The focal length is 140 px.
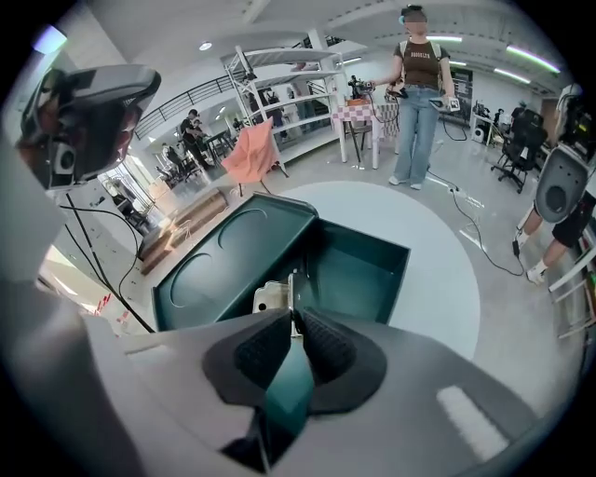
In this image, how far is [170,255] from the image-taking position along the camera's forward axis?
1704 millimetres

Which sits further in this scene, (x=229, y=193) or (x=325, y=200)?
(x=229, y=193)

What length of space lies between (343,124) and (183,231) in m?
2.73

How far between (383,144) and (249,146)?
7.627 ft

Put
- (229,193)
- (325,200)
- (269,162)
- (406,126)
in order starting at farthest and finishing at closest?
(229,193) > (269,162) > (406,126) > (325,200)

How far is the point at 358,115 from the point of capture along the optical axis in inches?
47.24

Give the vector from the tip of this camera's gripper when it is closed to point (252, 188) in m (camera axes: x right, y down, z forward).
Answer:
(-0.699, -0.847, 1.984)

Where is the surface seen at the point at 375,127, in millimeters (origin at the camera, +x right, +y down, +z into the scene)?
(841, -1198, 1147)

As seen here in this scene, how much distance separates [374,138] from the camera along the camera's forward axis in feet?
4.07

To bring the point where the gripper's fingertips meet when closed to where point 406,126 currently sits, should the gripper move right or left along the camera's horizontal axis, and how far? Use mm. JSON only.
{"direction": "right", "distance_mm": 996}

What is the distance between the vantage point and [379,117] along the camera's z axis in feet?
3.46

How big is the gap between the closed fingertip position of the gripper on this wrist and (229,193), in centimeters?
256.9

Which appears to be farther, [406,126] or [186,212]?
[186,212]

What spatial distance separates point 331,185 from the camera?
33.8 centimetres

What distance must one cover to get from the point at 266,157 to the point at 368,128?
1.45 m

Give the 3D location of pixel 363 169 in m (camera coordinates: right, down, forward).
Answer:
(0.876, -0.921, 1.636)

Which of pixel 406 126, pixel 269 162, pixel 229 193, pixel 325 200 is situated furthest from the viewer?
pixel 229 193

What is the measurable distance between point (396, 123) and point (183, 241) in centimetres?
342.4

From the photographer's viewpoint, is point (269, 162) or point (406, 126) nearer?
point (406, 126)

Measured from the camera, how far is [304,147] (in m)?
2.31

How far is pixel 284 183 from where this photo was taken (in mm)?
1942

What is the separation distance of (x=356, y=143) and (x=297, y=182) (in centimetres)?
99.6

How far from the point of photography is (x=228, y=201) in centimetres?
204.4

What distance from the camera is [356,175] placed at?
1575mm

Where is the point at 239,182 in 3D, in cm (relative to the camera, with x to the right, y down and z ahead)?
(-80.8, -79.4, 180.2)

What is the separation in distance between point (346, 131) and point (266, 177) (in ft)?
4.87
